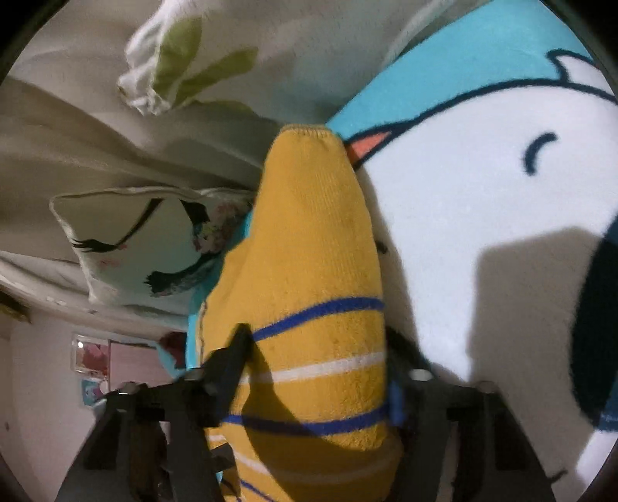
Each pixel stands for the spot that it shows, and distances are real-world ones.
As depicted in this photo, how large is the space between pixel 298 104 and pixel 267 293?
6.85 inches

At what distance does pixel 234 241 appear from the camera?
0.329 meters

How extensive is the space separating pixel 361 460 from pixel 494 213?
109mm

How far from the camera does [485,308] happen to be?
7.2cm

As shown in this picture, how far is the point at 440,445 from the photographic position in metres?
0.043

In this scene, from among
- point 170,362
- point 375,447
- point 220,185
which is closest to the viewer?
point 375,447

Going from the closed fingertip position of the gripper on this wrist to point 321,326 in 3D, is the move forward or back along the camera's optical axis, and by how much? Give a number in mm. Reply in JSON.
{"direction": "back", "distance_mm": 43}

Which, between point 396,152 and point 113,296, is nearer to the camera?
point 396,152

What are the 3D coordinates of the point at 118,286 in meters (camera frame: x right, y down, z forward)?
(-0.300, 0.033, 0.294)

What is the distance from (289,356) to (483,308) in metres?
0.080

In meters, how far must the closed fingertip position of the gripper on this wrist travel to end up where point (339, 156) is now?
0.105

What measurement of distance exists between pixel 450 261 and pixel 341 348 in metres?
0.059

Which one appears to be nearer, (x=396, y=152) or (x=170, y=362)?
(x=396, y=152)

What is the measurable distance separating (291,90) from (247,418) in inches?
9.13

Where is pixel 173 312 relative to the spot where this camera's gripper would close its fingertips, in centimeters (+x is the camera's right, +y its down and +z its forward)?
(-37.5, 9.7, 46.0)

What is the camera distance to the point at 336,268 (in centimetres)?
9.5

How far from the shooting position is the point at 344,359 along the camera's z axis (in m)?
0.079

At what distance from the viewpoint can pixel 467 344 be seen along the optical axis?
0.245 ft

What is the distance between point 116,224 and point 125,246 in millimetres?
36

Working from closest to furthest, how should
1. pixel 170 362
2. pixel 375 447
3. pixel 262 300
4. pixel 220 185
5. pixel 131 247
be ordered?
pixel 375 447
pixel 262 300
pixel 131 247
pixel 220 185
pixel 170 362

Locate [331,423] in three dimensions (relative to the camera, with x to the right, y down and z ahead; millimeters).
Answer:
(9, 56, 71)

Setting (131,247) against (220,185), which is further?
(220,185)

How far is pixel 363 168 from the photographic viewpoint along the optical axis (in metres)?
0.143

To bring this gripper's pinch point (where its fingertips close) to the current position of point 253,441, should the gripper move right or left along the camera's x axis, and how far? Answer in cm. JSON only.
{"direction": "left", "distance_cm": 2.6}

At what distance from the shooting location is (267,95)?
0.164 m

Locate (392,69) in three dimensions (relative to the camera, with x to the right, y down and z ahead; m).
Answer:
(0.066, -0.148, 0.124)

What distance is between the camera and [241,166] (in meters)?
0.297
